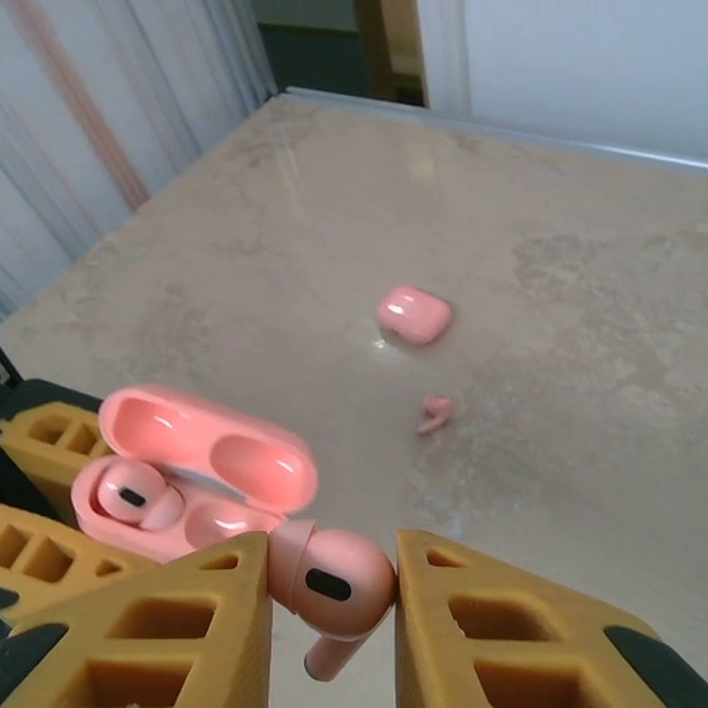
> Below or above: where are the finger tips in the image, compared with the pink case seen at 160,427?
below
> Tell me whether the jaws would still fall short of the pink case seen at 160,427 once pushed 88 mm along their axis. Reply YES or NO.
NO
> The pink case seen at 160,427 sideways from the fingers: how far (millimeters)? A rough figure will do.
left 47 mm
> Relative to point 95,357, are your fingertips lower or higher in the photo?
lower
